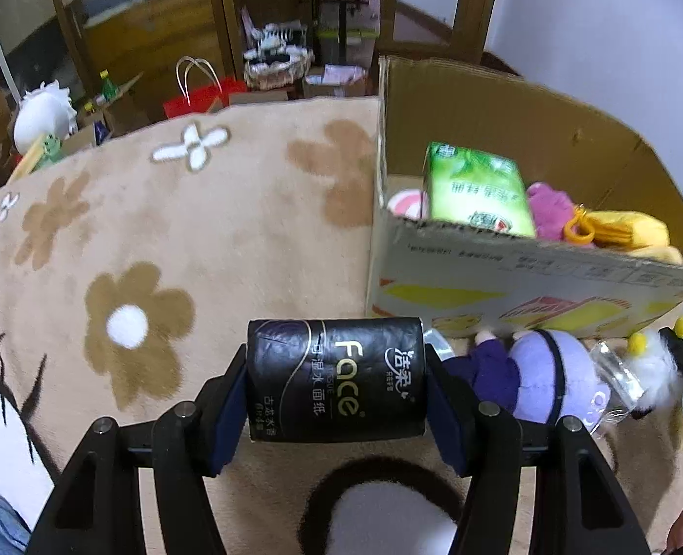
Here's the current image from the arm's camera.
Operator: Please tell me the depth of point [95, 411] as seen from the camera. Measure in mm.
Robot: 145 millimeters.
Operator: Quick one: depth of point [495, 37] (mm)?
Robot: 1314 millimeters.
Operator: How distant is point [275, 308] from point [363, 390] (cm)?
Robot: 11.0 centimeters.
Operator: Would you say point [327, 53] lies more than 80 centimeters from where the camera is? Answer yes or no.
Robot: Yes.
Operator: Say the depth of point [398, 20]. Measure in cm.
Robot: 132.8 centimeters.
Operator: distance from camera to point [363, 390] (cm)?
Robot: 9.6 centimeters.
